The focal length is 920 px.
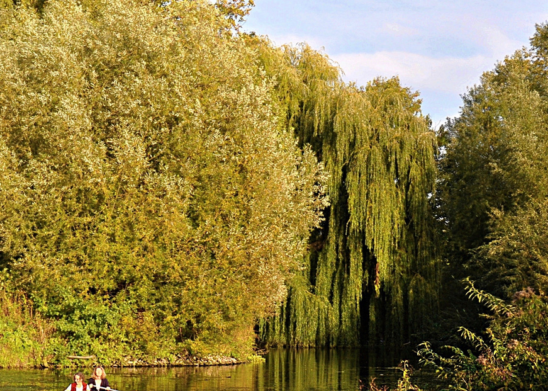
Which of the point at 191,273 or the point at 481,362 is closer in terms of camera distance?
the point at 481,362

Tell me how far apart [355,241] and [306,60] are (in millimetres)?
6753

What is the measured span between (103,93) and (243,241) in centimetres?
579

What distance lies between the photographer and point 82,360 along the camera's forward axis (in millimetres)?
24422

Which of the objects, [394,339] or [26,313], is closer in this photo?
[26,313]

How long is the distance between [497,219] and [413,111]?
540cm

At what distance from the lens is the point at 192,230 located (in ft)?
85.0

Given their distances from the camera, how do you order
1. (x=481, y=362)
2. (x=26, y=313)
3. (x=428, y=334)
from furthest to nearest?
(x=428, y=334) > (x=26, y=313) > (x=481, y=362)

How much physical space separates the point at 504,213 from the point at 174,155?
1102cm

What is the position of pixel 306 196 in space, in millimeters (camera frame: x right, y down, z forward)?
(1009, 41, 28757)

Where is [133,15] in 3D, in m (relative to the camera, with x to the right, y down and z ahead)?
(-4.17, -5.33, 27.25)

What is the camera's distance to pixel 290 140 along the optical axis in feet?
96.5

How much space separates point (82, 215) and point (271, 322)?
8466mm

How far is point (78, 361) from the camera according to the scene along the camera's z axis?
2437 centimetres

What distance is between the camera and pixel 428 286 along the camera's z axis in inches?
1218

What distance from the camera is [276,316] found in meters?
30.7

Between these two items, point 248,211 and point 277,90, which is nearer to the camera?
point 248,211

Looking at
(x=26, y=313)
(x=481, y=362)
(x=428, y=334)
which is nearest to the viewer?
(x=481, y=362)

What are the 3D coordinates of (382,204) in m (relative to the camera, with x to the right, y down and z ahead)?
(3.58, 0.31, 30.68)

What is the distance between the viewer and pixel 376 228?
30653 millimetres

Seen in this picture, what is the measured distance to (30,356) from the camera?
24.1 m

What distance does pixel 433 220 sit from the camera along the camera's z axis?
3177 centimetres

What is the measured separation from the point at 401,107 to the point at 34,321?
14.5 meters
